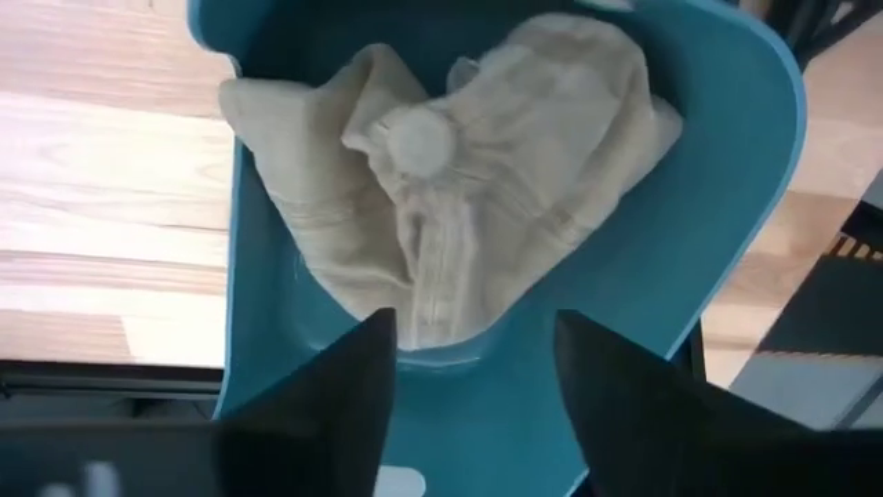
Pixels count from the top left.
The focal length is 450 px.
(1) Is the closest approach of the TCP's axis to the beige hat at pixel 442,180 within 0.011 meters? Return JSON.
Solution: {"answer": false}
